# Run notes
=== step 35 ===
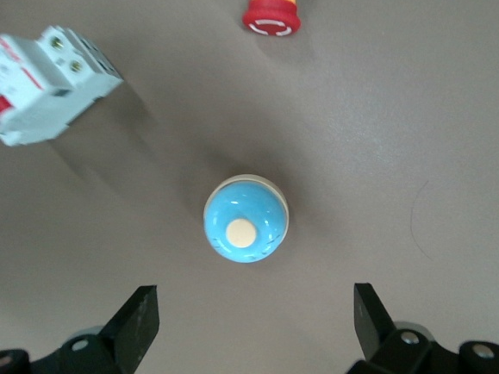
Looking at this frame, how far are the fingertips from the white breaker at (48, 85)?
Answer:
16.1 cm.
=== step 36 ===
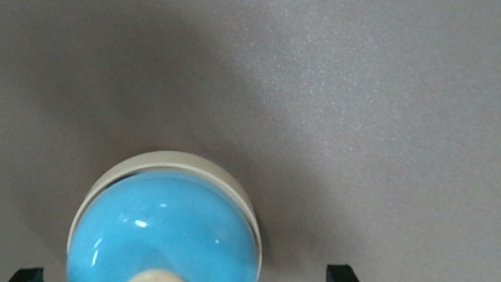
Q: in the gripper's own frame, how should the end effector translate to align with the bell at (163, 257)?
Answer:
Left by 0.4 cm, then up by 2.2 cm.
